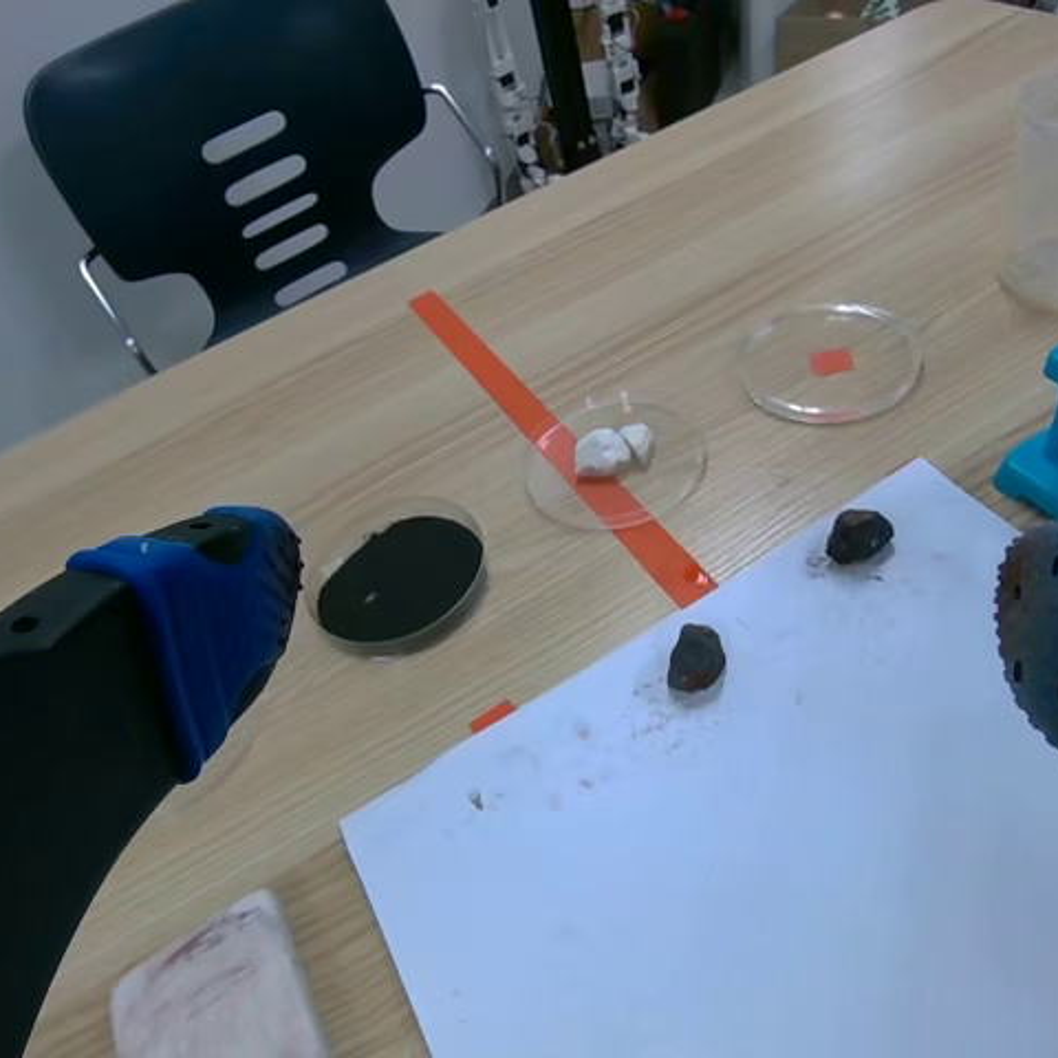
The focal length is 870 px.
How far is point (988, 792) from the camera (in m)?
0.297
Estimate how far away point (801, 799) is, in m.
0.310
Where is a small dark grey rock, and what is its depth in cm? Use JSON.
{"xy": [858, 538], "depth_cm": 36.3}
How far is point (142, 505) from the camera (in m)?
0.507
